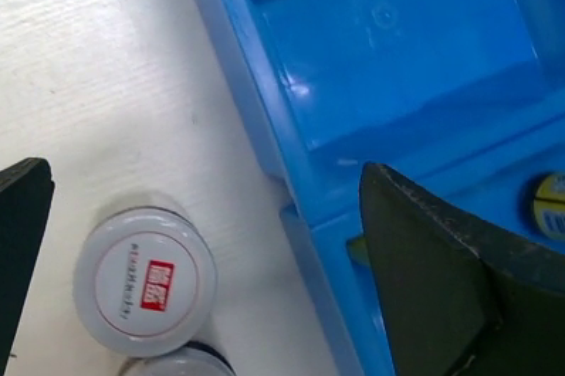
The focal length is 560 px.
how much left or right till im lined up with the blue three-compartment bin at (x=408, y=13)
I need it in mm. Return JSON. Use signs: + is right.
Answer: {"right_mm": 125}
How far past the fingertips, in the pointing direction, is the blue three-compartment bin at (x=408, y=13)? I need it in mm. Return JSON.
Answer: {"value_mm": 197}
